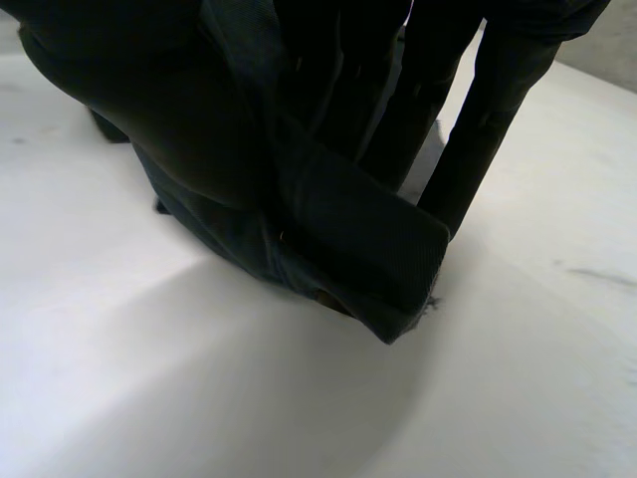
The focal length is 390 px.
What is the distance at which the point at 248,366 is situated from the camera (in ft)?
0.407

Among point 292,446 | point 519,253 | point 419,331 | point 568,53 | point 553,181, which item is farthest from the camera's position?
point 568,53

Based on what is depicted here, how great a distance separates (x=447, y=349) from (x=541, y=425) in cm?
3.6

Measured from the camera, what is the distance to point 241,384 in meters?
0.120

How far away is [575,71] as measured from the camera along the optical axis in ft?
1.842

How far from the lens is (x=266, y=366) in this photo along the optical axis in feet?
0.409

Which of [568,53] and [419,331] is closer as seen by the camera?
[419,331]

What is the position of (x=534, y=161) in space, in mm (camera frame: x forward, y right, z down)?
(269, 152, -51)

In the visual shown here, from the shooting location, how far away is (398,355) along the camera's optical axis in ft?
0.442

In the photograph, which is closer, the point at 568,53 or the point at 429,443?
the point at 429,443

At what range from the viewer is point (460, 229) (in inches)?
7.61

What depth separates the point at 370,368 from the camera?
129 mm

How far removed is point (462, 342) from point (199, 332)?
93mm

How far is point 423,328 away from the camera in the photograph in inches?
5.68

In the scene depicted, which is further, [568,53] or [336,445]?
[568,53]

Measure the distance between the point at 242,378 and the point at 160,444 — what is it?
1.09 inches

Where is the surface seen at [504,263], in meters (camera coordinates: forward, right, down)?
(0.180, 0.087, 0.013)

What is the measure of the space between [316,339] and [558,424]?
0.272 feet

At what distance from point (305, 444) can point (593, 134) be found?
0.366m

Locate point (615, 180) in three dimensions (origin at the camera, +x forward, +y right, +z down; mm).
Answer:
(274, 212, -39)

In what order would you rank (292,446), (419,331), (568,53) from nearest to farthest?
1. (292,446)
2. (419,331)
3. (568,53)

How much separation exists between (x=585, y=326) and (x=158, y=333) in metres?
0.167

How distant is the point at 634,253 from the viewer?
0.210 meters
